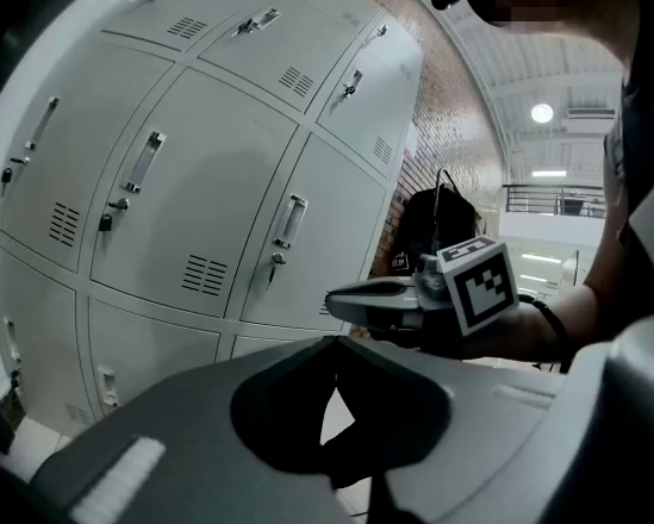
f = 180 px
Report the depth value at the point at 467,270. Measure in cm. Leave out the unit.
12.6

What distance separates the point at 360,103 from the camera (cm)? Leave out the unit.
38.4

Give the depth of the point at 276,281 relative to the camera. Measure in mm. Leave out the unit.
355

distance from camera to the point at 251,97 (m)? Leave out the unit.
0.261

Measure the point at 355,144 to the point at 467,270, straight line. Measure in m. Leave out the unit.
0.411

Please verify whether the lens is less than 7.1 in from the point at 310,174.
no

